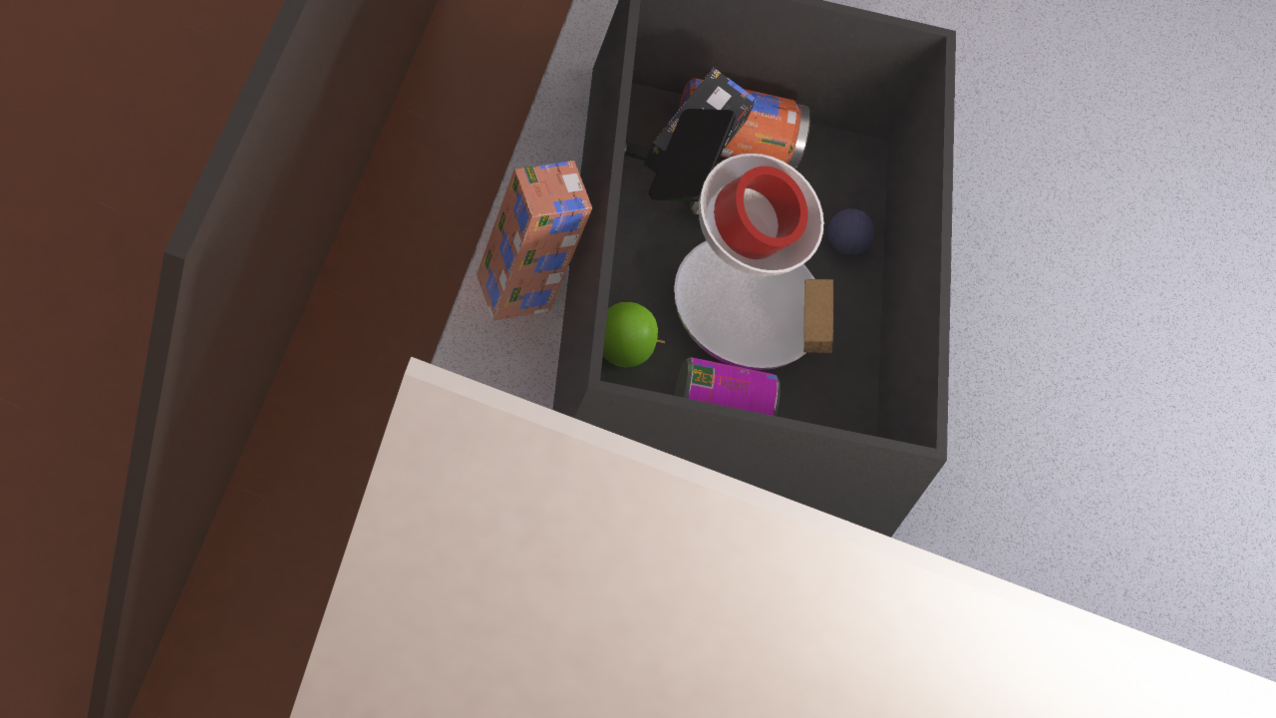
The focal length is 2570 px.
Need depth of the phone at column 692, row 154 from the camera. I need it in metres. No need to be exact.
3.0 metres
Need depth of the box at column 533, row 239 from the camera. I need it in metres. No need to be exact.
2.9 metres
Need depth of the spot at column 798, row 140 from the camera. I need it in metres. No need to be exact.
3.1 metres
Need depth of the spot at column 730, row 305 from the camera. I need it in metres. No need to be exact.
3.1 metres
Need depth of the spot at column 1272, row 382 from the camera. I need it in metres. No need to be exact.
3.2 metres
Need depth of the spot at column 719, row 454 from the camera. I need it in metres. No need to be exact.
2.8 metres
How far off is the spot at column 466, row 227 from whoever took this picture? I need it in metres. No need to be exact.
4.2 metres
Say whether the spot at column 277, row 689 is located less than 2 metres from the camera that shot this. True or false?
False
